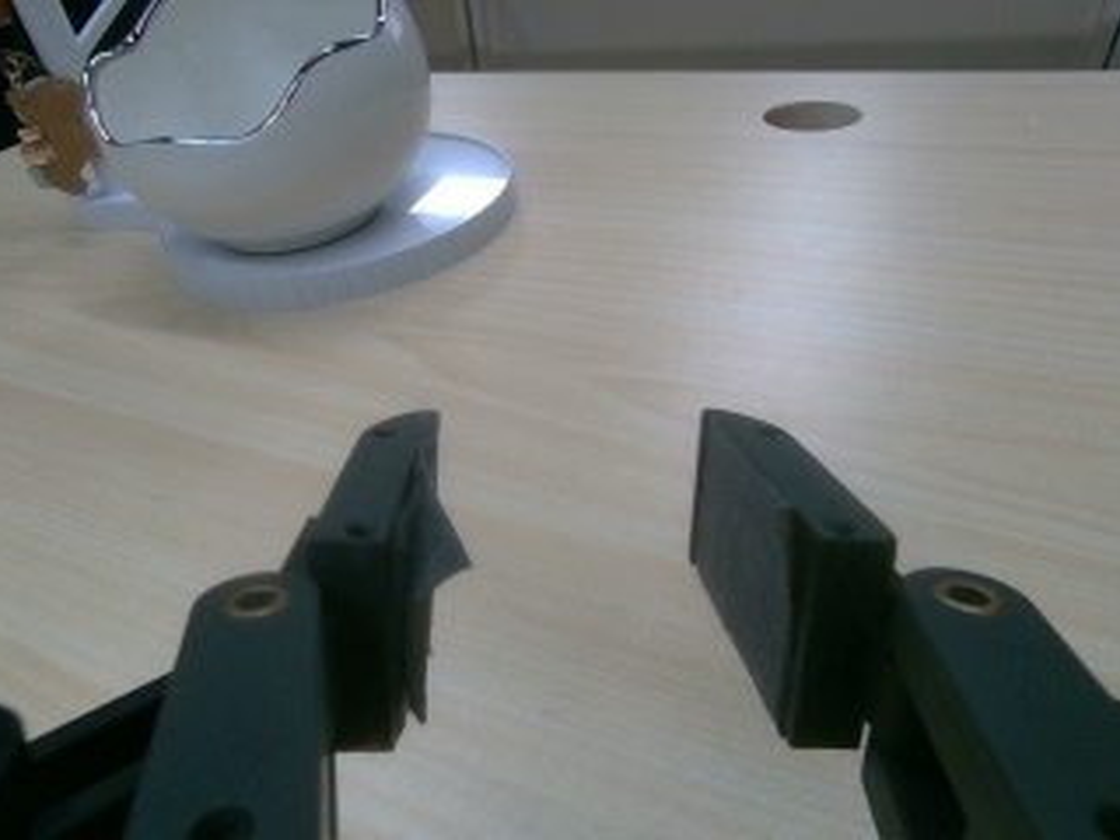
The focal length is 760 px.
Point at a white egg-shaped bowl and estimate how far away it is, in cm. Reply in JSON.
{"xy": [215, 78], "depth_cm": 34.1}
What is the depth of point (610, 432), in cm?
22.4
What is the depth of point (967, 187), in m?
0.318
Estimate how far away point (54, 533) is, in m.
0.219
